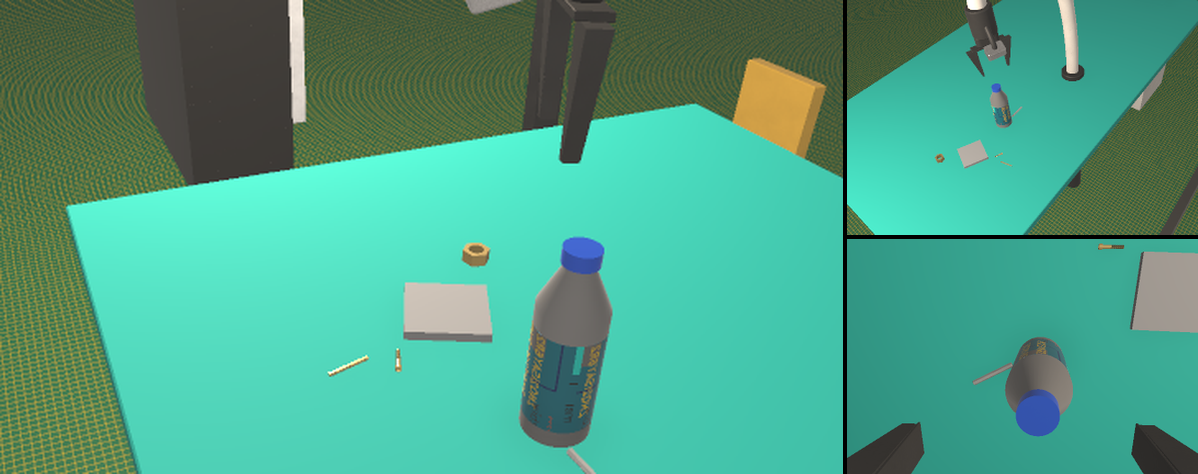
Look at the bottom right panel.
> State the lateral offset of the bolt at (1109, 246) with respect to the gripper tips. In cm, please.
right 9 centimeters
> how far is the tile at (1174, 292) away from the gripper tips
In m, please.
0.29 meters
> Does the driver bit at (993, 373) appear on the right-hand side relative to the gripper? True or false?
false
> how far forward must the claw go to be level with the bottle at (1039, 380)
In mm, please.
111 millimeters
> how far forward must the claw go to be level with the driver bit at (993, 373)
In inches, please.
10 inches
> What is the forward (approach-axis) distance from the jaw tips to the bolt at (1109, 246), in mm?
243 millimeters
